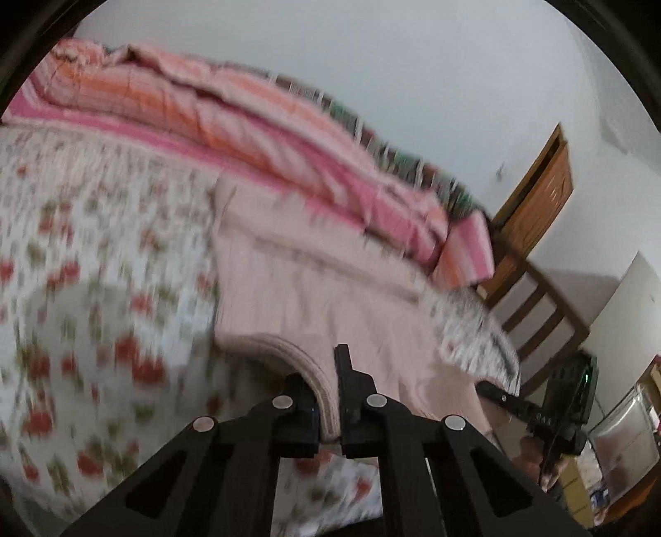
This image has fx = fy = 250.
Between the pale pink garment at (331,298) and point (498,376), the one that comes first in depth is the pale pink garment at (331,298).
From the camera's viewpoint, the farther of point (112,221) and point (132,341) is point (112,221).
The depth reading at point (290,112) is 45.6 cm.
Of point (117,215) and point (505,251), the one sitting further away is point (505,251).
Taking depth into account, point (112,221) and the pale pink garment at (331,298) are 24.0 cm apart.
